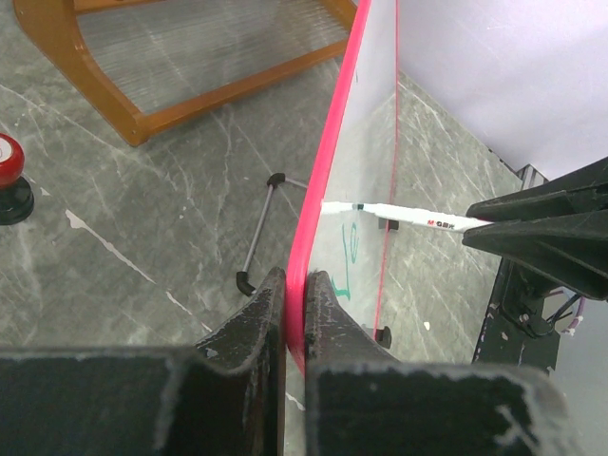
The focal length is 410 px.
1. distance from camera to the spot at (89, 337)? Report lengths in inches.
12.9in
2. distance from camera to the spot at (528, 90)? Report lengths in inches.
28.2in
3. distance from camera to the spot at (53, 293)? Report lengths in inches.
13.1in
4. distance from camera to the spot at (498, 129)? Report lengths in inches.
31.0in
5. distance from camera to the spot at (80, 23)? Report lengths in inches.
18.6in
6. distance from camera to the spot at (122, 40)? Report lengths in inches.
19.2in
